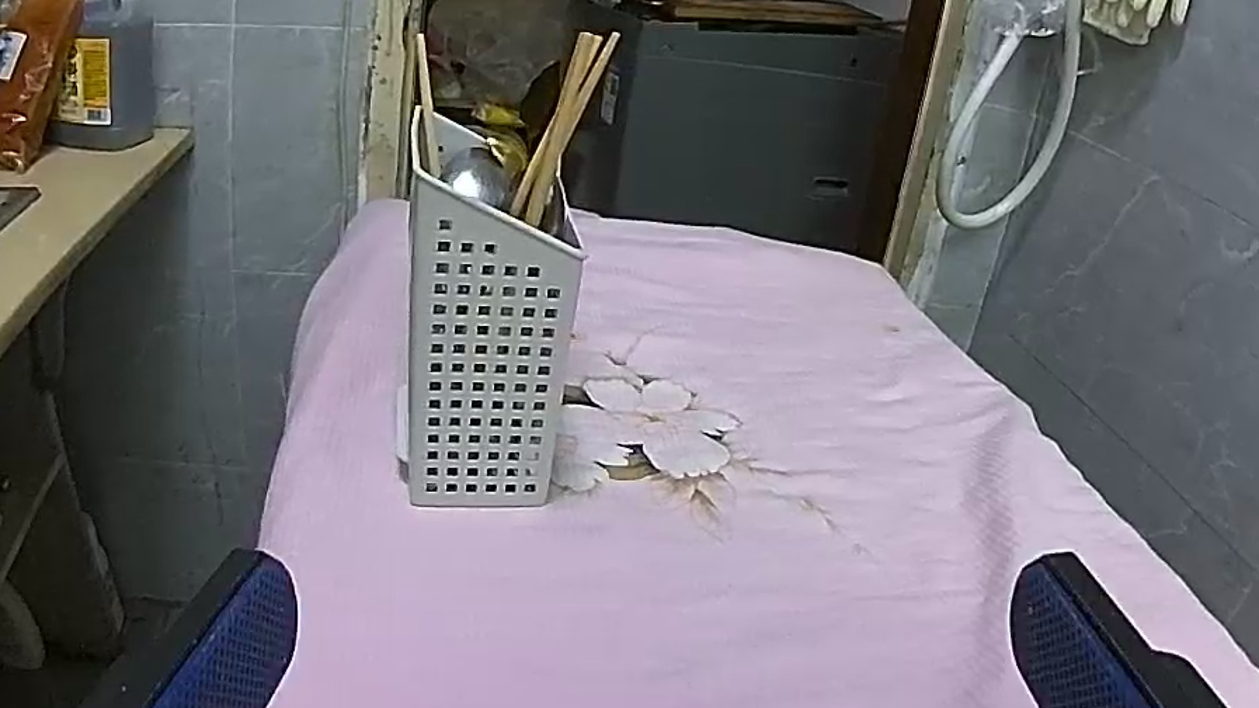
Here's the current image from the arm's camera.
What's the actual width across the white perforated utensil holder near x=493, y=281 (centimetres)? about 7.0 centimetres
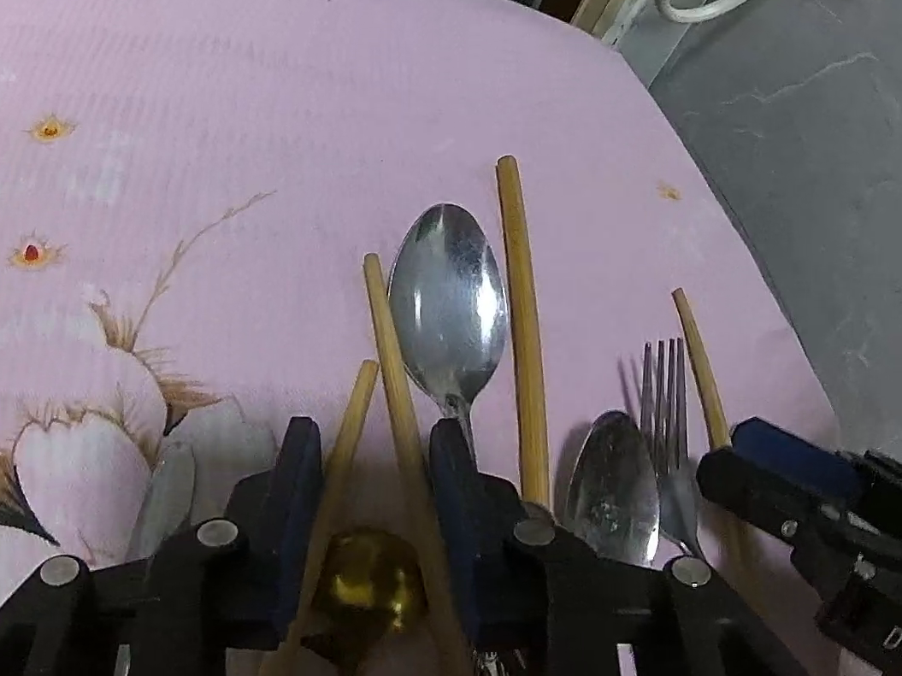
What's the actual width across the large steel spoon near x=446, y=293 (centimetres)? about 3.1 centimetres
